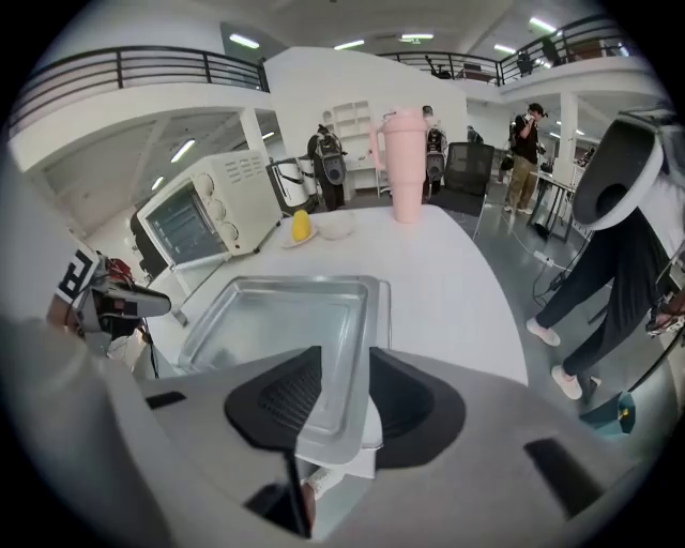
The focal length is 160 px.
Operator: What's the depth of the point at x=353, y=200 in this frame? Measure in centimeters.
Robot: 313.3
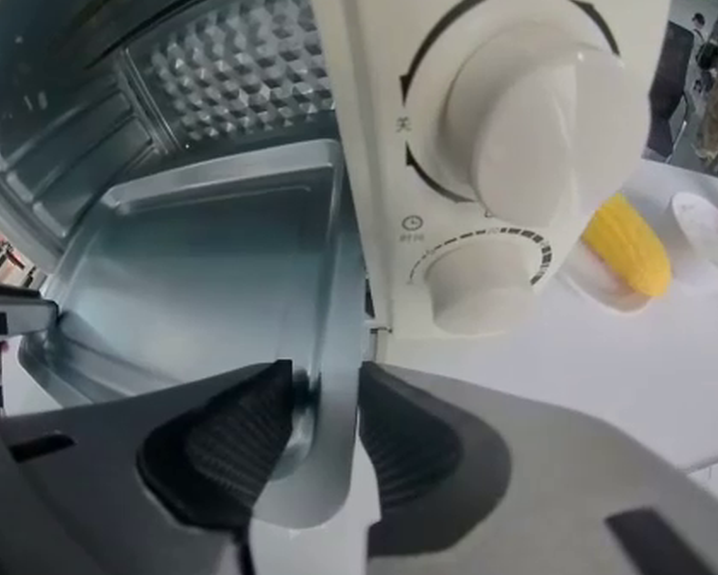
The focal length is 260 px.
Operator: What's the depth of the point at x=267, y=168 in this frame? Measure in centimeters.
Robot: 15.9
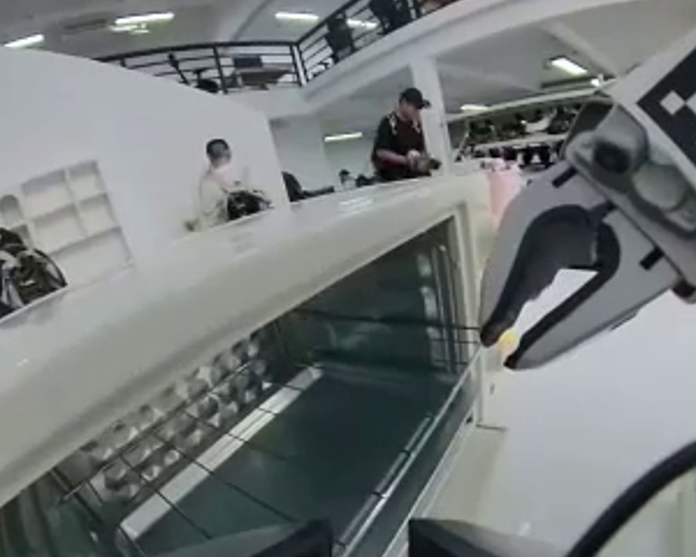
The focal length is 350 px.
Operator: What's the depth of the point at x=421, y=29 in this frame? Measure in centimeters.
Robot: 355.3
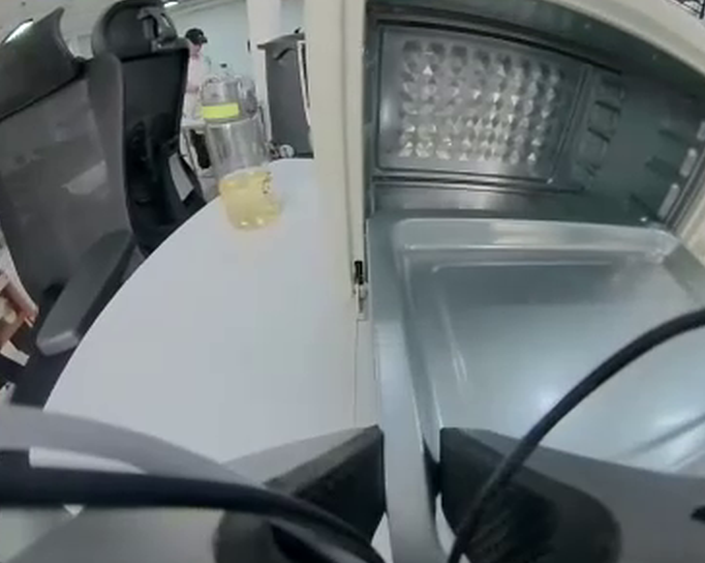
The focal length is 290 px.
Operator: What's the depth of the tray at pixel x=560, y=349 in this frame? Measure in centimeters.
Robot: 13.2
